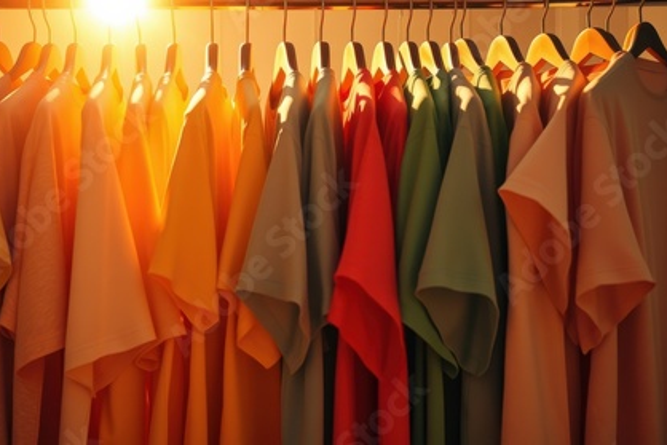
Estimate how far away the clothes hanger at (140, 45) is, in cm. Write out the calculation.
Opposite edges: (137, 16), (137, 73)
True size ≈ 9.4 cm
Apparent size = 73 - 16 = 57 px
Focal length ≈ 760 px
Distance = focal length · true size / apparent size = 760 · 9.4 / 57 = 125.3 cm
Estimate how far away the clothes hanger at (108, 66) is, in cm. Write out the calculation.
Opposite edges: (107, 25), (121, 100)
True size ≈ 12.2 cm
Apparent size = √((121 - 107)² + (100 - 25)²) = 76 px
Distance = focal length · true size / apparent size = 760 · 12.2 / 76 = 122.0 cm
